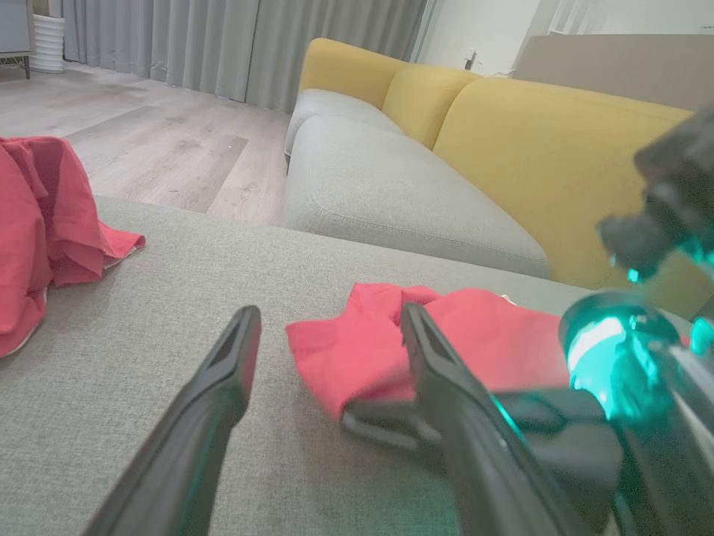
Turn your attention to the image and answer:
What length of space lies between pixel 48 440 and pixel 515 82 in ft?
5.055

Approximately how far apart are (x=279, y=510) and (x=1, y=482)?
13.3 centimetres

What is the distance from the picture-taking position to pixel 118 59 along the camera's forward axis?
124.56 inches

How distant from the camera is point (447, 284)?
0.430 m

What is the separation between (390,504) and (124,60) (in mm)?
4201

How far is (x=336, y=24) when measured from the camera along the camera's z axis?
3.309m

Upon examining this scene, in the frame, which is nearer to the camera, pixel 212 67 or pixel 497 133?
pixel 497 133

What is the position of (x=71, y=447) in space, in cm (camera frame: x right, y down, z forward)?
(-14.6, 9.2, 16.8)

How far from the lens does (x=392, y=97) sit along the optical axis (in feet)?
8.351

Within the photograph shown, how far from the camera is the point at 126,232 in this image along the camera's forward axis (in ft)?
1.074

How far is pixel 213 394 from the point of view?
0.074m

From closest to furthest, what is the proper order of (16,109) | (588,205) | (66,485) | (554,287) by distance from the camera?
1. (66,485)
2. (554,287)
3. (588,205)
4. (16,109)

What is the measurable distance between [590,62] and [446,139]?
0.545m

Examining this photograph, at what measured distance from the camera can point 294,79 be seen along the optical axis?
11.385ft

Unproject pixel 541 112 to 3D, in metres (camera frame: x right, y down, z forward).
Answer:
(0.506, -0.430, 1.046)

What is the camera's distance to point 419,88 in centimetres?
201.5

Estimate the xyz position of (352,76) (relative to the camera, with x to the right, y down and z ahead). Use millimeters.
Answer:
(-40, -1395, 2691)

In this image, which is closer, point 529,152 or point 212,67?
point 529,152

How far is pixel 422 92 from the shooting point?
1946 millimetres

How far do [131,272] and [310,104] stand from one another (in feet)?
5.981

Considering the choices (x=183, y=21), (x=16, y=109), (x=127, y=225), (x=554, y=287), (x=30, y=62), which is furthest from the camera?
(x=183, y=21)

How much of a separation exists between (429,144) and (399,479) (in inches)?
68.28

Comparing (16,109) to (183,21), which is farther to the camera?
(183,21)
